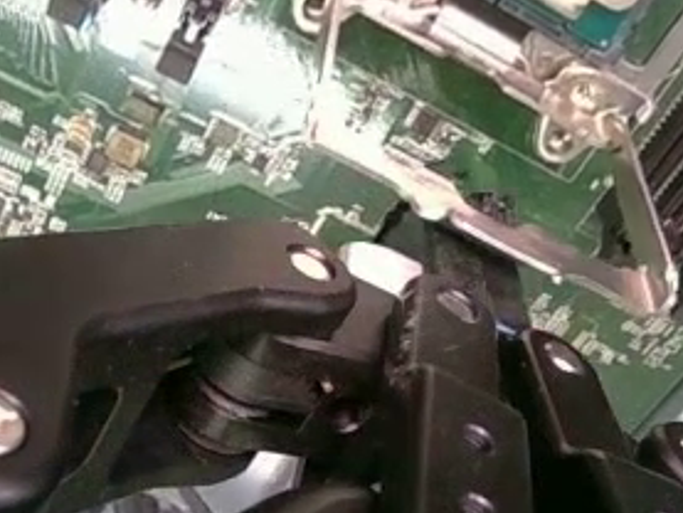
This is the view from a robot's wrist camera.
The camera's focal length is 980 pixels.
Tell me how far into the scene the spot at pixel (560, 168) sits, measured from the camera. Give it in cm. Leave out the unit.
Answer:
20.4
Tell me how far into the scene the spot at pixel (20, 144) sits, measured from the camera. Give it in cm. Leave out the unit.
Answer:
20.4
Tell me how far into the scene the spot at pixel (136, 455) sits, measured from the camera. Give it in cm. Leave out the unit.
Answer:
10.2
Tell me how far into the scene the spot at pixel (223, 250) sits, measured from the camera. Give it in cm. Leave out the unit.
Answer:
10.8
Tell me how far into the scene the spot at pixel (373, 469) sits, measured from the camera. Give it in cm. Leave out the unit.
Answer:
9.4
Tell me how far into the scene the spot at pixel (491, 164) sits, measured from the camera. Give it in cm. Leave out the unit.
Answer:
20.3
